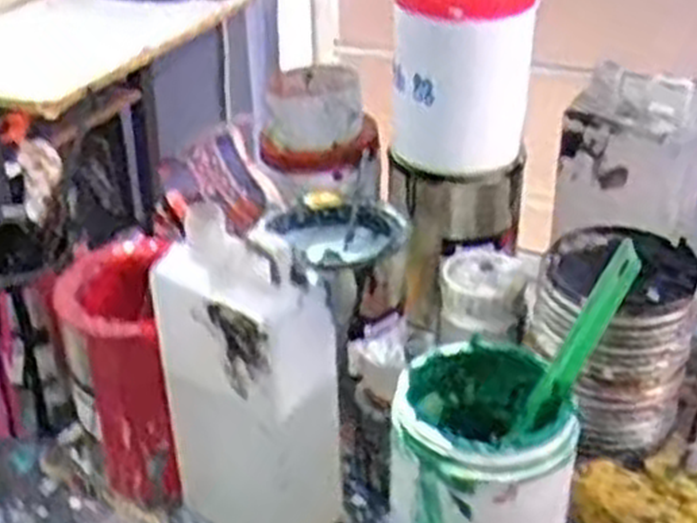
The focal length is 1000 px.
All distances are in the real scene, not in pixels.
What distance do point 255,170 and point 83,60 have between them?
1.35 meters

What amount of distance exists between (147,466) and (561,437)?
0.28 meters

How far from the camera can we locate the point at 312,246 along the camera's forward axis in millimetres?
749

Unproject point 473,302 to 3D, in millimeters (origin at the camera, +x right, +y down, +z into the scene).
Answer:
(90, 29, 728)

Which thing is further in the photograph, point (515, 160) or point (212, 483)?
point (515, 160)

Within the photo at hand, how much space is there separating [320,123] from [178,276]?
0.903 ft

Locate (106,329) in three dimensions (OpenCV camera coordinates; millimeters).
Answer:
(-149, 42, 611)

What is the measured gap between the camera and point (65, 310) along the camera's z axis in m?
0.64

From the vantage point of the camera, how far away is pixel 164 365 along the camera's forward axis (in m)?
0.61

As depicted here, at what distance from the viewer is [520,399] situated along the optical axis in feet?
1.97

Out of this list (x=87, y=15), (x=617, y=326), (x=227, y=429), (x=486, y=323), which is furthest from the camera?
(x=87, y=15)

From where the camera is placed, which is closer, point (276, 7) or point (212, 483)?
point (212, 483)

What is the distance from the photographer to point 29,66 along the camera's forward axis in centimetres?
197.8

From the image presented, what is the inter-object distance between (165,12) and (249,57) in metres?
0.24

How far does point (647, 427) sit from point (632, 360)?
6.0 cm

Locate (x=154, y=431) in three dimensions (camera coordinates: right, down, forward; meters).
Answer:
(-0.128, 0.112, 0.656)

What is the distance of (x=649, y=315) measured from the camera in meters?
0.66

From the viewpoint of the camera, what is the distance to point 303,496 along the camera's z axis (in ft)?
2.05

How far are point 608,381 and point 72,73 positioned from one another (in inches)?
60.63

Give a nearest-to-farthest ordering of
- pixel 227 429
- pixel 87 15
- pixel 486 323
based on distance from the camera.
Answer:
pixel 227 429
pixel 486 323
pixel 87 15

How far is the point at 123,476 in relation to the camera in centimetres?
67.9

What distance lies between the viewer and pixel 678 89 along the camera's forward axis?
73.6cm

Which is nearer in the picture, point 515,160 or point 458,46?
point 458,46
